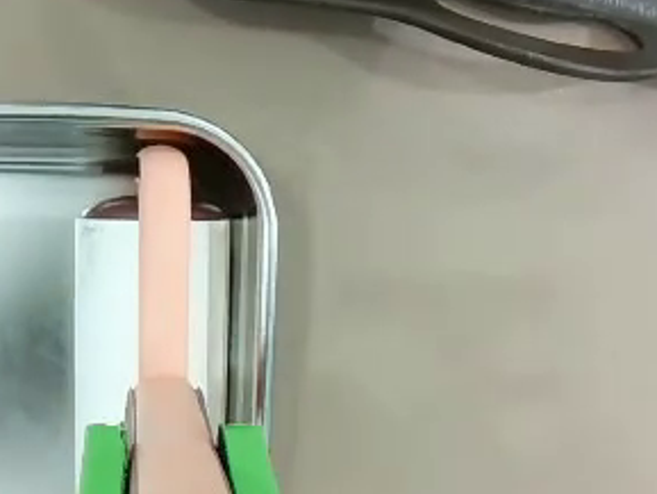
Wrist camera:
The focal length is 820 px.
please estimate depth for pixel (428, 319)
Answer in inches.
11.3
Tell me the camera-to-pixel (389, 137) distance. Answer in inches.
10.9
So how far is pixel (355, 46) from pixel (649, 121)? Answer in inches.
4.9
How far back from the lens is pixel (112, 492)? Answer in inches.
5.0
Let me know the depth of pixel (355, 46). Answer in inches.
10.7
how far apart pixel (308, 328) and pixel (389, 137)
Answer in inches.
2.7
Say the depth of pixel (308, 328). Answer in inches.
10.8
